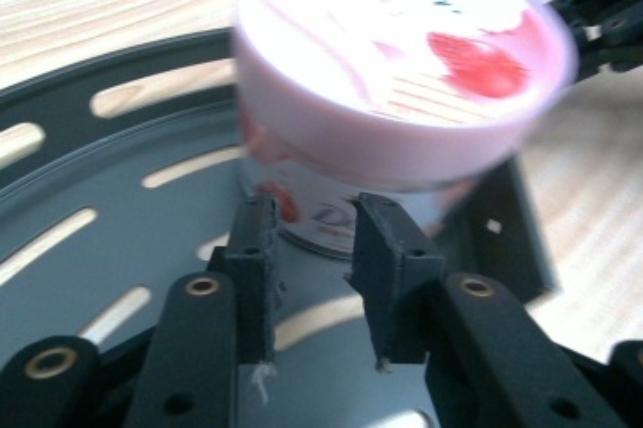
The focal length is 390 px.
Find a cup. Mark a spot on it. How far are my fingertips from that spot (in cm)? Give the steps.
Where the fingertips would meet: pixel (313, 240), depth ≈ 11.4 cm
Cup: pixel (400, 81), depth ≈ 9.4 cm
Ahead = object depth - fingertip depth = 9.4 - 11.4 = -2.0 cm
Right of the fingertips ≈ 2.0 cm
Down from the fingertips ≈ -4.0 cm
Distance = √(ahead² + right² + down²) = √((-2.0)² + 2.0² + (-4.0)²) = 4.9 cm
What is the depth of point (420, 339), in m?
0.077
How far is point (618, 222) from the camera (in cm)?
17.0
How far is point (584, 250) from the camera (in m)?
0.160
